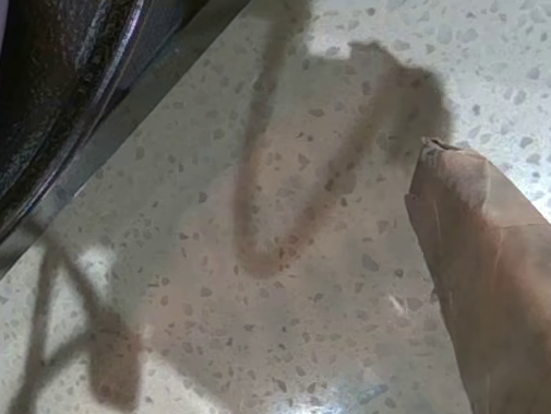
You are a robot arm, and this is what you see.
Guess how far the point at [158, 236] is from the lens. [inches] 7.9 in
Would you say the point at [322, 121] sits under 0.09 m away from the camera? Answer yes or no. no
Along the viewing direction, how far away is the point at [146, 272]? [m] 0.204 m
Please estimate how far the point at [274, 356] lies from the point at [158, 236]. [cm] 4.6 cm
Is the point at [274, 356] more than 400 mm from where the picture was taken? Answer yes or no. no
